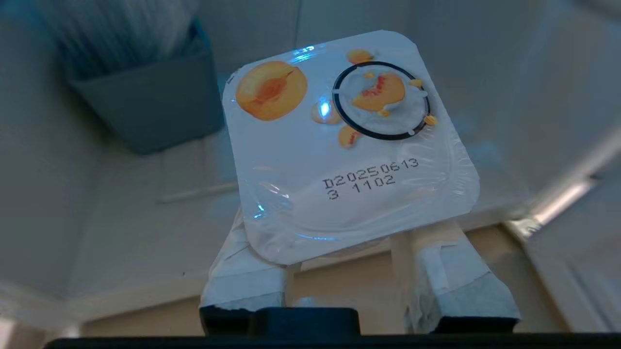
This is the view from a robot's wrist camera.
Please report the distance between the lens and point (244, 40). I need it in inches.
12.6in
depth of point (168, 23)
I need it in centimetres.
19.9cm
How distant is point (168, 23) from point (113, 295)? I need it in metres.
0.182m
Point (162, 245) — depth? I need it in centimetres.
21.7cm
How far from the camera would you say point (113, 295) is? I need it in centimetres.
20.8cm
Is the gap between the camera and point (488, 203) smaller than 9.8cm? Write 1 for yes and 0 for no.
0
